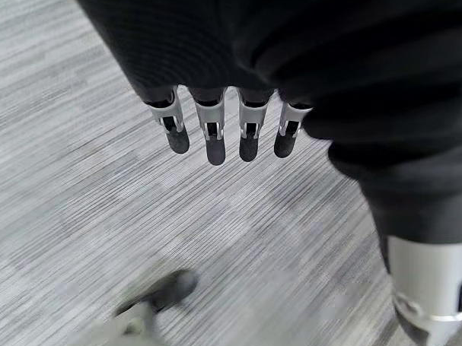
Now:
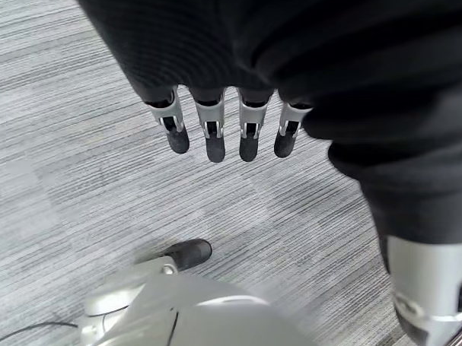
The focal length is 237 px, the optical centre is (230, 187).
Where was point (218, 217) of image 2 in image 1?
[197, 240]
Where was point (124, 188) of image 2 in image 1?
[91, 234]
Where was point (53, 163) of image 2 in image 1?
[8, 225]
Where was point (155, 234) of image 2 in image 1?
[133, 276]
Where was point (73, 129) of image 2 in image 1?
[23, 184]
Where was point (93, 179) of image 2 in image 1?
[55, 233]
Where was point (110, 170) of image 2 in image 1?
[72, 219]
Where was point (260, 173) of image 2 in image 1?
[231, 186]
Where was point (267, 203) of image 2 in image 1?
[245, 214]
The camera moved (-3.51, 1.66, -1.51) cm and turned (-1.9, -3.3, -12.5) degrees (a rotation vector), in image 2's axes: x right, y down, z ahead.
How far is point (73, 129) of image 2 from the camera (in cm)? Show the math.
Same point in image 1: (23, 184)
Lens distortion: small
Without the rotation = (23, 184) rotated by (1.9, 3.3, 12.5) degrees = (51, 135)
Disparity in x = 51 - 73 = -22 px
Pixels from centre = 51 - 230 = -179 px
Depth = (focal length · move right - pixels from centre · move ahead) / disparity = (237 · (-3.51) - (-179) · (-1.51)) / (-22) = (-831.87 - 270.29) / (-22) = -1102.16 / (-22) = 50.1 cm
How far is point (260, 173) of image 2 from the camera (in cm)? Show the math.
Same point in image 1: (231, 186)
Lens distortion: small
Without the rotation = (231, 186) rotated by (1.9, 3.3, 12.5) degrees = (246, 180)
Disparity in x = 246 - 260 = -14 px
Pixels from centre = 246 - 230 = 16 px
Depth = (focal length · move right - pixels from centre · move ahead) / disparity = (237 · (-3.51) - 16 · (-1.51)) / (-14) = (-831.87 - (-24.16)) / (-14) = -807.71 / (-14) = 57.7 cm
